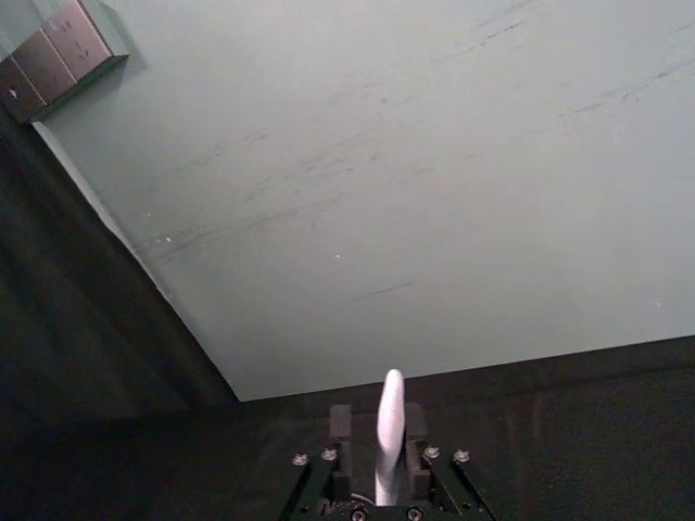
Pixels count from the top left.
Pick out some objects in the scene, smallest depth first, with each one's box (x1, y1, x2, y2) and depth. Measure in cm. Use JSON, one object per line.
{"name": "black cloth", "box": [0, 338, 695, 521], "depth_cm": 31.0}
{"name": "black cloth", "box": [0, 109, 236, 452], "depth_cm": 84.3}

